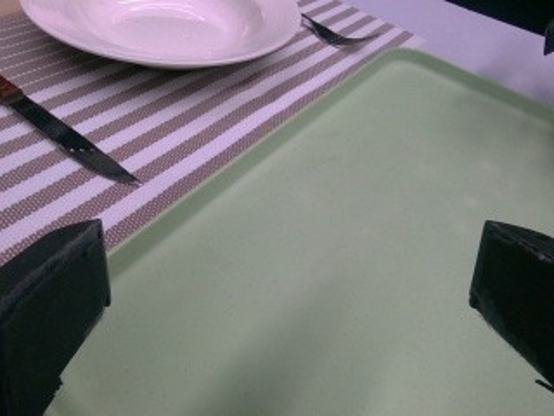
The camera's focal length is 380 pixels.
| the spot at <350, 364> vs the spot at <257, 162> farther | the spot at <257, 162> |
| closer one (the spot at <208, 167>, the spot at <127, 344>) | the spot at <127, 344> |
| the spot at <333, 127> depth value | 27cm |
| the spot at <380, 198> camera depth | 23cm |
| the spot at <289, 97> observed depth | 29cm |
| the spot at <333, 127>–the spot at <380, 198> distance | 7cm |
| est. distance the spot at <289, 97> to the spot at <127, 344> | 21cm |
